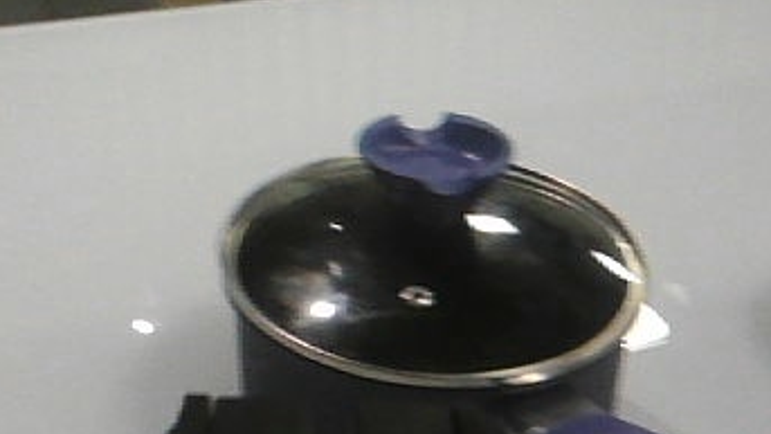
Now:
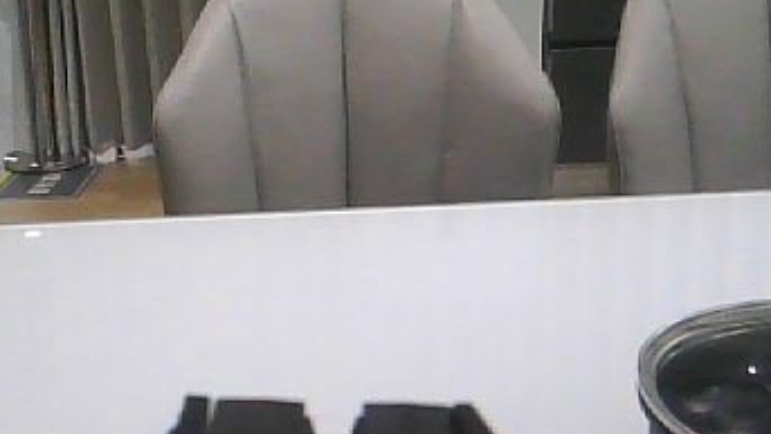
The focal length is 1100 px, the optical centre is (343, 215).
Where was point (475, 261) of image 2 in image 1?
[76, 91]
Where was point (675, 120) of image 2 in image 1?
out of view
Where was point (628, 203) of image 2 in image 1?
[220, 11]
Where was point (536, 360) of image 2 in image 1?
[141, 203]
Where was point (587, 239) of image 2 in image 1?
[187, 55]
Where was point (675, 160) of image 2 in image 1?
out of view
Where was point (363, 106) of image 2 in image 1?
out of view
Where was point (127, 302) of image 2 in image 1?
out of view
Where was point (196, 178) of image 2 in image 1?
out of view
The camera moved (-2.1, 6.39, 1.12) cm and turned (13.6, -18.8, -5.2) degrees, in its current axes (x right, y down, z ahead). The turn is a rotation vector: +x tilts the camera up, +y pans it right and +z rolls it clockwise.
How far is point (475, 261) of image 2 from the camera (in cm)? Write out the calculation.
In image 1: (76, 91)
Lens distortion: small
With the camera's turn undone = (76, 91) rotated by (-13.6, 18.8, 5.2) degrees = (444, 348)
Shift in y = 348 - 261 = 87 px
Pixels from centre = 348 - 215 = 133 px
Depth = (focal length · move down - pixels from centre · move ahead) / shift = (1100 · 6.39 - 133 · 1.12) / 87 = (7029 - 148.96) / 87 = 6880.04 / 87 = 79.1 cm
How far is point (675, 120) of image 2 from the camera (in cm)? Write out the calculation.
In image 1: out of view, so can't triangulate
Depth ≈ 131.7 cm
